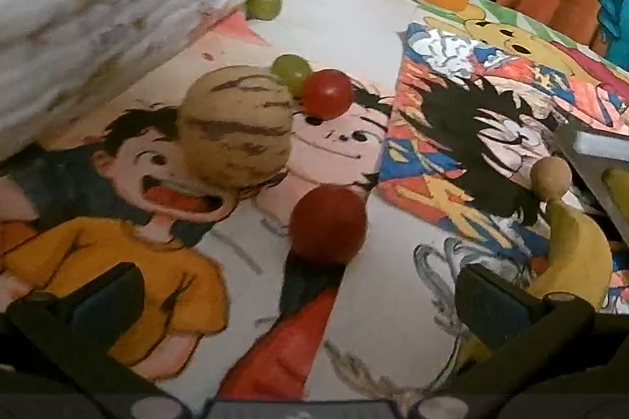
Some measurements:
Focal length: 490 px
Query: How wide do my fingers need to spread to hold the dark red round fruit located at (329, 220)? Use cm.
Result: My estimate is 2.9cm.
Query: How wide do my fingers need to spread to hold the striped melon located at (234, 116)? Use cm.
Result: My estimate is 4.6cm.
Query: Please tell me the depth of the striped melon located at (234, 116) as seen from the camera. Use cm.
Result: It's about 18.7cm away.
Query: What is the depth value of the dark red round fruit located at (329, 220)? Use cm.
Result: The depth is 17.7cm.
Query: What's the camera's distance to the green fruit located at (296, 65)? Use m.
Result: Looks like 0.284m.
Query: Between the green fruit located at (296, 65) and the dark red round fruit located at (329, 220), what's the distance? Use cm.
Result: Roughly 13.1cm in a straight line.
